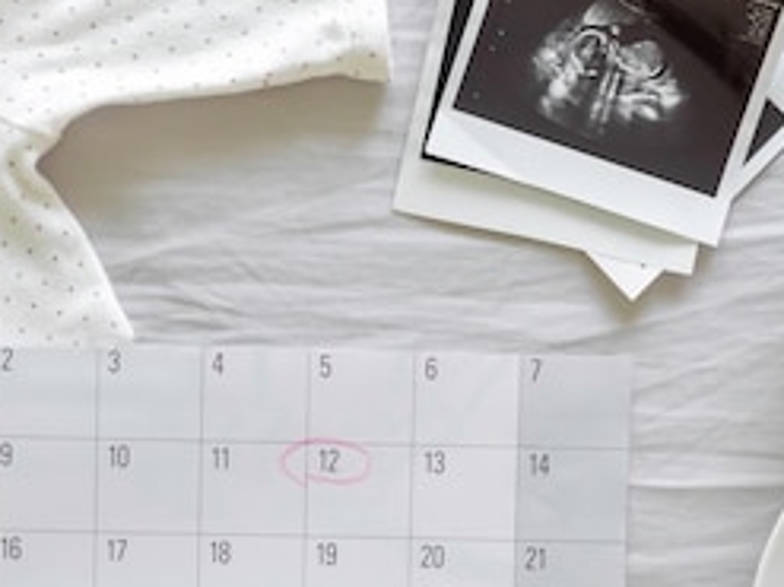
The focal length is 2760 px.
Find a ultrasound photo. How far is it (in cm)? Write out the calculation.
Pixel: (614, 65)
Endpoints: (465, 49), (766, 80)
Span in the image = sqrt((766 - 465)**2 + (80 - 49)**2) = 303 px
Actual span ~ 9.6 cm
Distance = focal length * actual span / span in the image = 2760 * 9.6 / 303 = 87.4 cm
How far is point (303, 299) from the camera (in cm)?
87.2
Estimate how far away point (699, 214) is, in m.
0.869
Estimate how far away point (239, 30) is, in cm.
86.8
